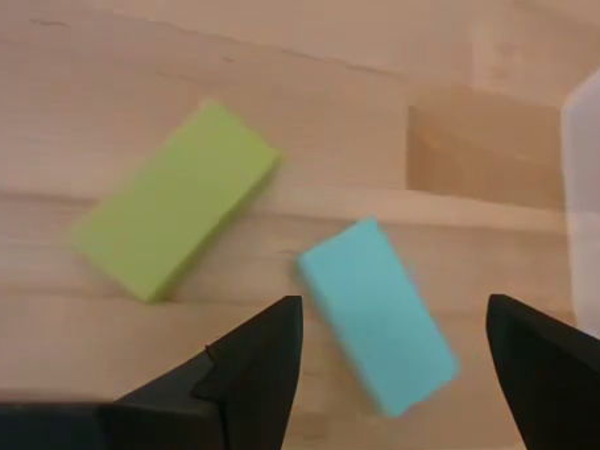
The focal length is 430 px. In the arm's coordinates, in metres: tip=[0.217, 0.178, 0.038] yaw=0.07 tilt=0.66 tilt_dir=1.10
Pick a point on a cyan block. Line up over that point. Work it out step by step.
Cyan block: pixel (377, 314)
Going straight down, the gripper lands at: (345, 319)
Gap right in the picture ≈ 0.011 m
Gap up in the picture ≈ 0.001 m
Picture right, in the arm's axes = (cos(yaw), sin(yaw)) = (cos(0.07), sin(0.07)) = (0.998, 0.070)
Picture up, in the arm's axes = (-sin(yaw), cos(yaw)) = (-0.070, 0.998)
Move = gap right × picture right + gap up × picture up = 0.011 × (0.998, 0.070) + 0.001 × (-0.070, 0.998) = (0.011, 0.002) m
New position = tip + move = (0.217, 0.178) + (0.011, 0.002) = (0.228, 0.180) m
Distance to move = √(0.011² + 0.002²) = 0.011 m
Already lined up (within 0.02 m)? 0.011 < 0.02, so yes
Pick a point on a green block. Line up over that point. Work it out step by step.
Green block: pixel (174, 198)
Going straight down, the gripper lands at: (345, 319)
Gap right in the picture ≈ -0.054 m
Gap up in the picture ≈ 0.035 m
Picture right, in the arm's axes = (cos(yaw), sin(yaw)) = (cos(0.07), sin(0.07)) = (0.998, 0.070)
Picture up, in the arm's axes = (-sin(yaw), cos(yaw)) = (-0.070, 0.998)
Move = gap right × picture right + gap up × picture up = -0.054 × (0.998, 0.070) + 0.035 × (-0.070, 0.998) = (-0.056, 0.031) m
New position = tip + move = (0.217, 0.178) + (-0.056, 0.031) = (0.161, 0.209) m
Distance to move = √((-0.056)² + 0.031²) = 0.064 m
Already lined up (within 0.02 m)? 0.064 ≥ 0.02, so no
